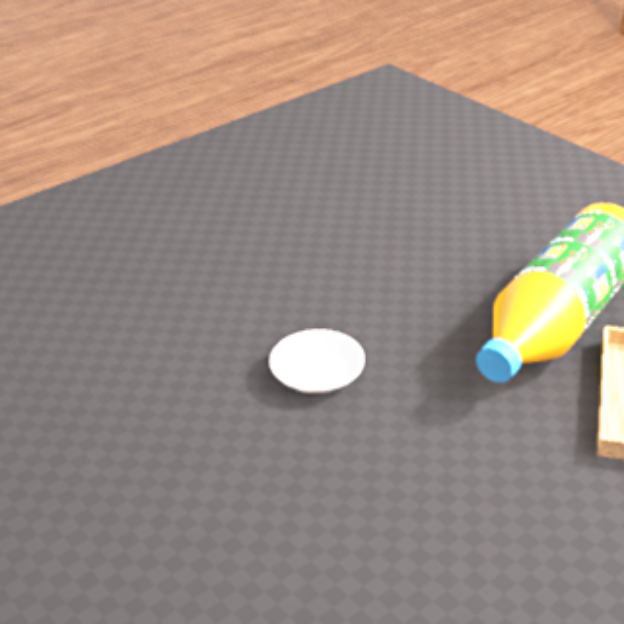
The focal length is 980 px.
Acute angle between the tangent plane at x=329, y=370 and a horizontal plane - 0°
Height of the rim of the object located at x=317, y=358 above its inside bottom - 0.011 m
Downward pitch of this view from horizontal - 36°
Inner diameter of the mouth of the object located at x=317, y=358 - 0.070 m
